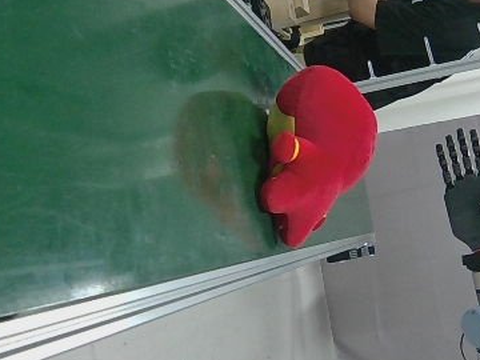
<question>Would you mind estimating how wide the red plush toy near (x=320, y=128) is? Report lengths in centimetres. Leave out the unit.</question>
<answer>11.2</answer>
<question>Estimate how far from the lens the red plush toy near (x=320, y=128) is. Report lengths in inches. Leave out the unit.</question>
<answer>24.9</answer>
